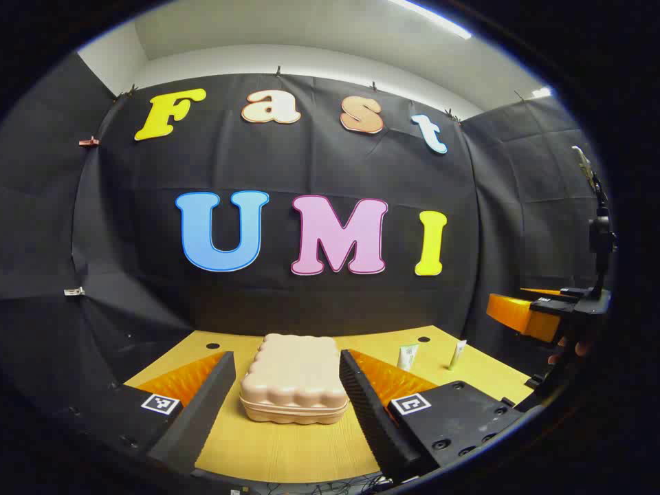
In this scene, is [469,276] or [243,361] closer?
[243,361]

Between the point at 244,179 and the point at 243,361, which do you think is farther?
the point at 244,179

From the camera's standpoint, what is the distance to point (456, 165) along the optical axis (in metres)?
0.989

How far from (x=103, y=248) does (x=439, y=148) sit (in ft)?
5.454

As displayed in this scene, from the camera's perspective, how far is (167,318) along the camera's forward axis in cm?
70.1

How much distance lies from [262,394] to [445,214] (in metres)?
1.023

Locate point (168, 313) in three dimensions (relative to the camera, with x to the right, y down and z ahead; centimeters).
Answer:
(-67.0, 32.6, 70.5)

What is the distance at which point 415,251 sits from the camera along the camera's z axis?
87.7cm

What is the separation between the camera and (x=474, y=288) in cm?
98.2

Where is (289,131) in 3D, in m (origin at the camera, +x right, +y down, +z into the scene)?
(-0.140, -0.538, 0.774)

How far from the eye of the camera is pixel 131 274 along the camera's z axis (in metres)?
0.611

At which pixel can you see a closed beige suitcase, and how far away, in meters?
(293, 381), 0.357 meters

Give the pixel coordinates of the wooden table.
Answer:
(274, 454)

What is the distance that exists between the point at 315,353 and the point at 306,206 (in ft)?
1.781

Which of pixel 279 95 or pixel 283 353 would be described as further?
pixel 279 95

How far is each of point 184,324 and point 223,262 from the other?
0.408 m

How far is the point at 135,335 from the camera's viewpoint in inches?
22.50

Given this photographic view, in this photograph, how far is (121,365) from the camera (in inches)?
17.11

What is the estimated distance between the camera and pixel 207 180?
66.9 cm
